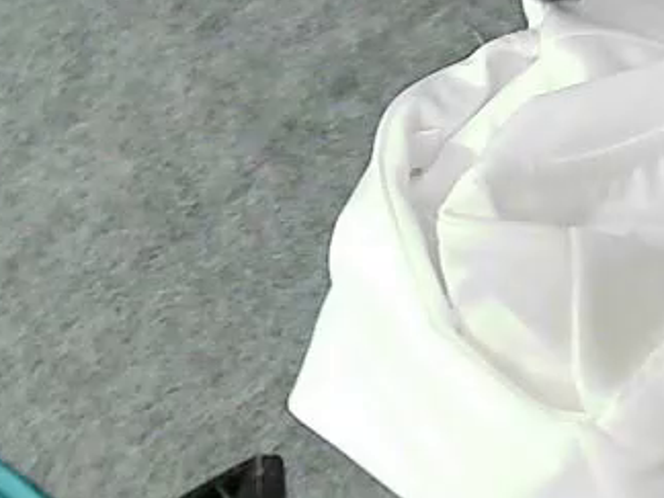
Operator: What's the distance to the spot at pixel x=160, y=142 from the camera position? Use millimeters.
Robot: 330 mm
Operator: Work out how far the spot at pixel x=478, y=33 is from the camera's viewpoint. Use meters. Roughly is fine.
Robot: 0.31 m
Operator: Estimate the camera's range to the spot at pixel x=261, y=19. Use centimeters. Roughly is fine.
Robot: 33 cm
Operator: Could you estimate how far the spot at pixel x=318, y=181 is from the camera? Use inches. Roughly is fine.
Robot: 12 in
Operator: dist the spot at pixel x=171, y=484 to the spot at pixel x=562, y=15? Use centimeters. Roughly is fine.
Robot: 19 cm
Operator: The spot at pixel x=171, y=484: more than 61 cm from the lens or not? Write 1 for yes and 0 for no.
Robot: 0
